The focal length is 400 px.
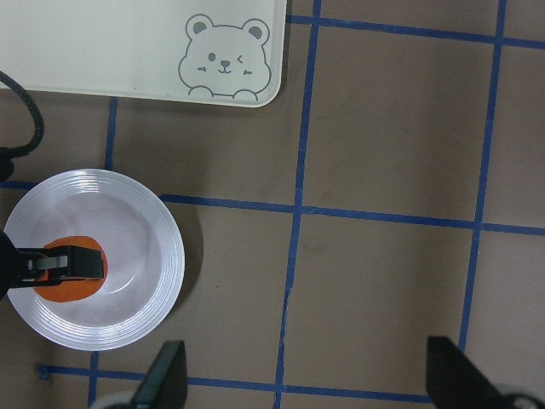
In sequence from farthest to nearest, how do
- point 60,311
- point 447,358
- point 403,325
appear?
point 403,325
point 60,311
point 447,358

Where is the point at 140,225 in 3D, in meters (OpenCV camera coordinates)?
(-0.166, 0.026, 0.491)

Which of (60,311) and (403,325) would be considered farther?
(403,325)

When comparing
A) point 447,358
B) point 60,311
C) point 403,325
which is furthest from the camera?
point 403,325

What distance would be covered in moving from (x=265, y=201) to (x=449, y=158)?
0.244 meters

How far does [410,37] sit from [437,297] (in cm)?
33.8

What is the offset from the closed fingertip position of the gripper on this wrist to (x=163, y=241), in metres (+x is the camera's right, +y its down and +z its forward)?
(-0.147, -0.013, 0.322)

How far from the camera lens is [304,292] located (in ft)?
1.701

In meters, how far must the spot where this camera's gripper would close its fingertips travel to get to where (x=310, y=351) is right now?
0.390

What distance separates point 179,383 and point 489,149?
50.5 centimetres

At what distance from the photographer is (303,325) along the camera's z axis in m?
0.521

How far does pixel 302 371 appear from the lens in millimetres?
525

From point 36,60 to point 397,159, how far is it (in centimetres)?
47.2

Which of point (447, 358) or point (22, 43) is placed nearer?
point (447, 358)

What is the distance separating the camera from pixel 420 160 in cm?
51.1

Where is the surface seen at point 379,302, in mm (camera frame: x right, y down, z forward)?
(138, 129, 521)

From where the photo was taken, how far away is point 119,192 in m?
0.477

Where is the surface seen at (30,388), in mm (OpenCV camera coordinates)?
(-323, 244, 520)

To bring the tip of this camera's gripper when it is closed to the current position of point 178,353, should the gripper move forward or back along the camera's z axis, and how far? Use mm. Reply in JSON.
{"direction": "back", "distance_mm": 23}

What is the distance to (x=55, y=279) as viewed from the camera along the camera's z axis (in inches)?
13.76

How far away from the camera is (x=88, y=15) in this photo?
0.491 meters

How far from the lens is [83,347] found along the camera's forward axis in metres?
0.485

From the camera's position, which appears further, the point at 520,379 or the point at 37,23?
the point at 520,379

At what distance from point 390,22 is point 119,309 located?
1.631 ft

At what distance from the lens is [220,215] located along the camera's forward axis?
510mm

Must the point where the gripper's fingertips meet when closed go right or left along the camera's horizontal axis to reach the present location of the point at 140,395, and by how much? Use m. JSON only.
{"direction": "left", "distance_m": 0.050}

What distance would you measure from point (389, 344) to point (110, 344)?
1.171ft
